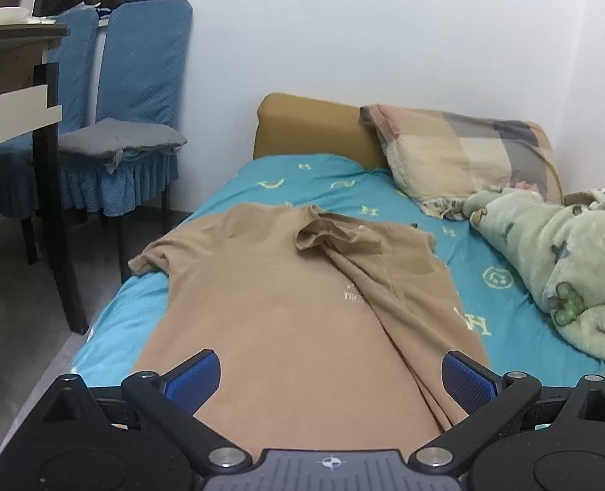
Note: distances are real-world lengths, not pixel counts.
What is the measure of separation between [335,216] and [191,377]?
54.9 centimetres

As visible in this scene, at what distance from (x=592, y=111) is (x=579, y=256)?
34.98 inches

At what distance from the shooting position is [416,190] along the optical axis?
880mm

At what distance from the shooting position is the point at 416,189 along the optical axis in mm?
880

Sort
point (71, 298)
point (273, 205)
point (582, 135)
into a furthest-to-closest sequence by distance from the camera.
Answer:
point (582, 135)
point (71, 298)
point (273, 205)

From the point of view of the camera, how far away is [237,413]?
10.76 inches

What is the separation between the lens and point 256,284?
1.463 ft

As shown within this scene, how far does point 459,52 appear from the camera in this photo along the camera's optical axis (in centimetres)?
101.5

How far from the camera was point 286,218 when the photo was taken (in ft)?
2.029

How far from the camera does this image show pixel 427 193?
868 millimetres

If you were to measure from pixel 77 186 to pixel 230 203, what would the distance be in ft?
1.824

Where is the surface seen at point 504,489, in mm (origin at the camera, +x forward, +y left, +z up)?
(42, -33, -41)

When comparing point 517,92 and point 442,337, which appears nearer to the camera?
point 442,337

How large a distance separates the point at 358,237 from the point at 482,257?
35.5 cm

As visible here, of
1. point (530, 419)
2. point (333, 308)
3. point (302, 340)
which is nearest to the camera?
point (530, 419)

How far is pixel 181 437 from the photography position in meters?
0.064

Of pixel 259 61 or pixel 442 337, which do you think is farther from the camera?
pixel 259 61

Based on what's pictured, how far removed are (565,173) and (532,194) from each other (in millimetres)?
578

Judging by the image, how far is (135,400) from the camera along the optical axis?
7.7 centimetres

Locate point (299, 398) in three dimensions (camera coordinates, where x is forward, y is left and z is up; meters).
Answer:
(0.299, 0.004, -0.137)

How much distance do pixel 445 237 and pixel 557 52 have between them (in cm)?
101.0

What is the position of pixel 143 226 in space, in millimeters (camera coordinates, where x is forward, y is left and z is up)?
(1340, 647, 85)

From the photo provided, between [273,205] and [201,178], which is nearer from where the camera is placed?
[273,205]
